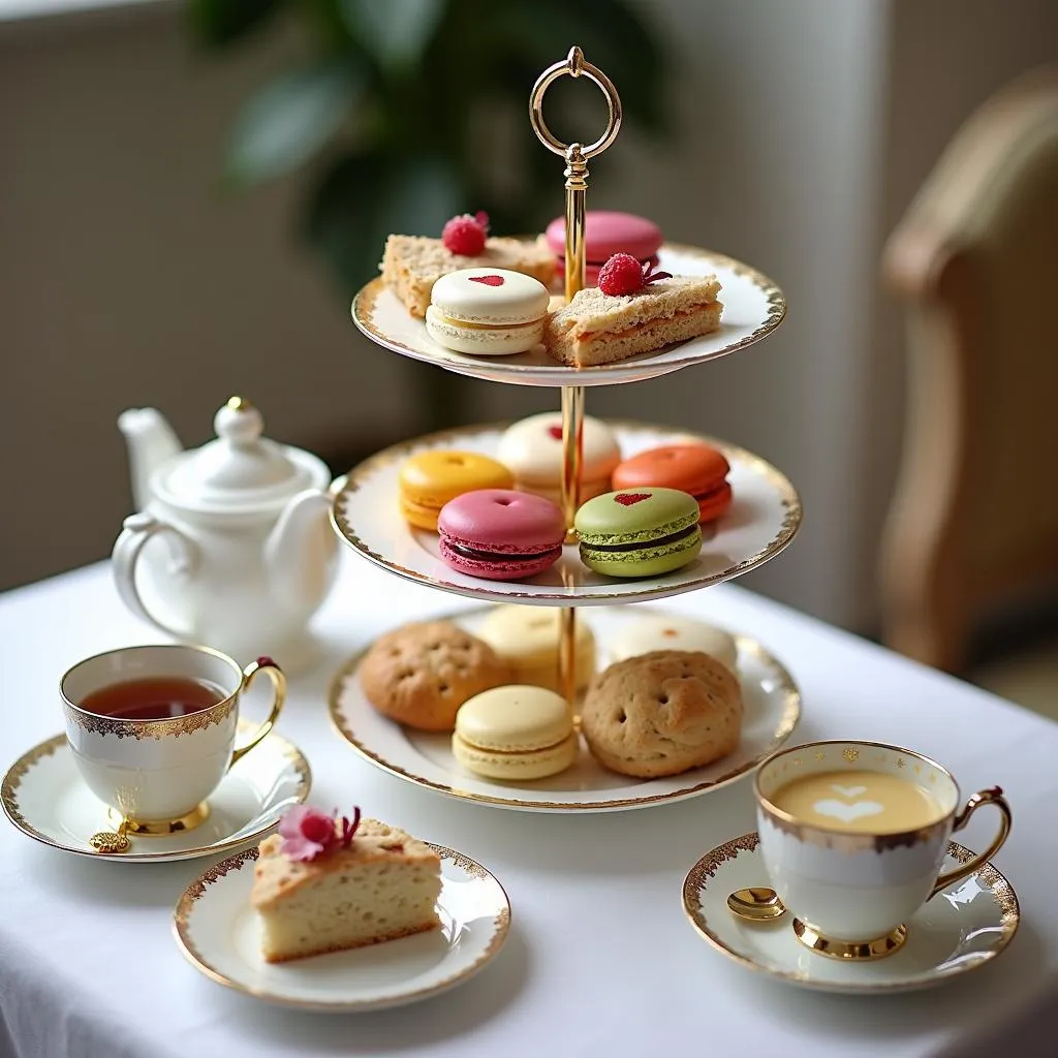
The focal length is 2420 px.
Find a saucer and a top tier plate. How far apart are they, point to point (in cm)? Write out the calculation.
Saucer: pixel (912, 967), depth ≈ 97.3 cm
Top tier plate: pixel (542, 370), depth ≈ 102.2 cm
Offset across the image ≈ 28.4 cm
Depth offset = 102.2 - 97.3 = 4.9 cm
Straight-line distance = √(offset across the image² + depth offset²) = √(28.4² + 4.9²) = 28.8 cm
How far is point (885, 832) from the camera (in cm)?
95.1
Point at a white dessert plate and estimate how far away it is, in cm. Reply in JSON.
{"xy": [586, 772], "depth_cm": 110.1}
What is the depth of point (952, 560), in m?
1.529
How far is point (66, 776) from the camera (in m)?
1.110
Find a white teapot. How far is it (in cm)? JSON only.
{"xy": [225, 536], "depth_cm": 118.8}
